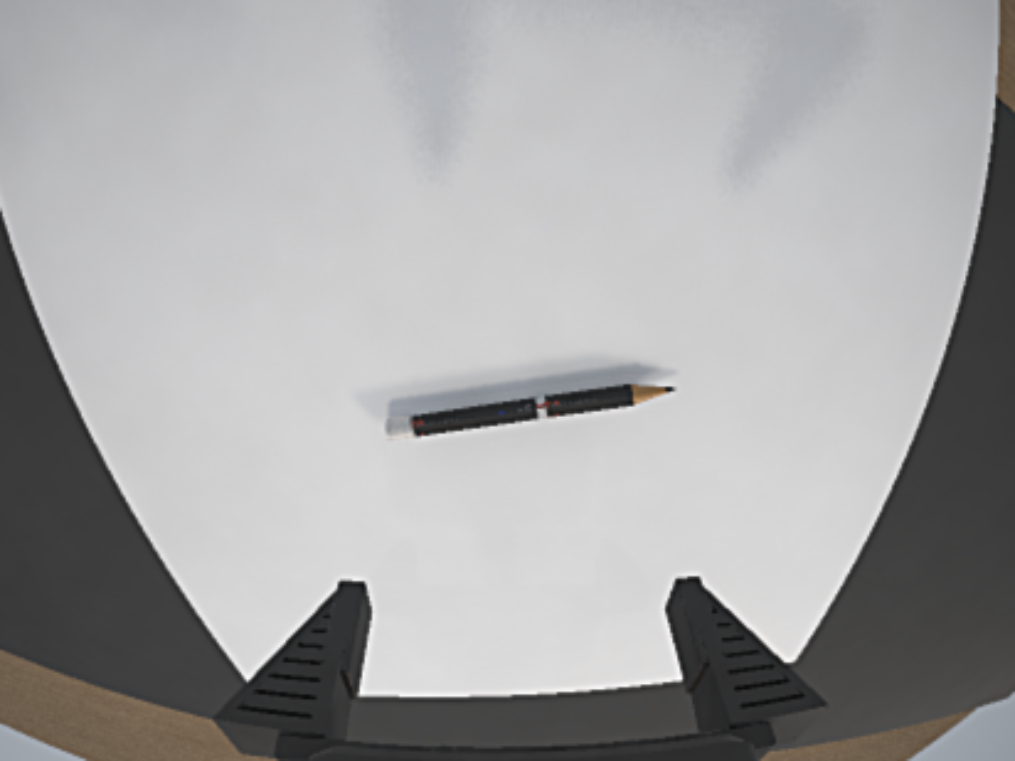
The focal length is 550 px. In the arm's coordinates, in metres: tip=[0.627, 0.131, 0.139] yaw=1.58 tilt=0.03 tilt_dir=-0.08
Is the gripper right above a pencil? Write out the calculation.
Pencil: at (521, 410)
Going straight down, the gripper lands at: (511, 422)
Gap right in the image ≈ 0.003 m
Gap up in the image ≈ 0.006 m
Image right, in the arm's axes = (cos(yaw), sin(yaw)) = (cos(1.58), sin(1.58)) = (-0.009, 1.000)
Image up, in the arm's axes = (-sin(yaw), cos(yaw)) = (-1.000, -0.009)
Move = gap right · image right + gap up · image up = 0.003 · (-0.009, 1.000) + 0.006 · (-1.000, -0.009) = (-0.006, 0.003) m
New position = tip + move = (0.627, 0.131) + (-0.006, 0.003) = (0.621, 0.134) m
Distance to move = √((-0.006)² + 0.003²) = 0.007 m
Lined up (within 0.02 m)? 0.007 < 0.02, so yes
